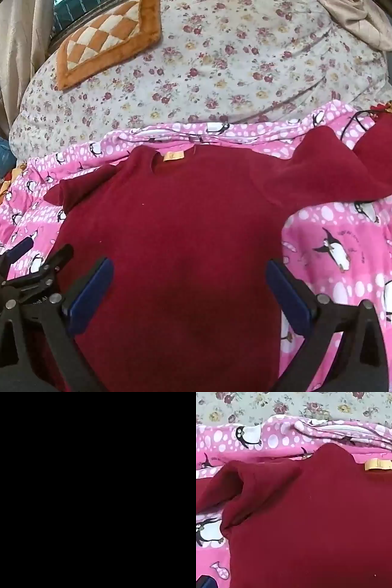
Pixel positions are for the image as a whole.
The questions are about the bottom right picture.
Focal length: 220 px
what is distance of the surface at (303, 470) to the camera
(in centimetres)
32.8 centimetres
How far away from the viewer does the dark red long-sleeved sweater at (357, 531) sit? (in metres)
0.203 metres
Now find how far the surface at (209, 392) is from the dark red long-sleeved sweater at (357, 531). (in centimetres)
42.1 centimetres
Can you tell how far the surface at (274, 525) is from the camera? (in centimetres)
21.9 centimetres
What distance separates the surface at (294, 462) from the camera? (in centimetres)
31.5 centimetres
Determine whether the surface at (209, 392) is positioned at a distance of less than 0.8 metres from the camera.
yes
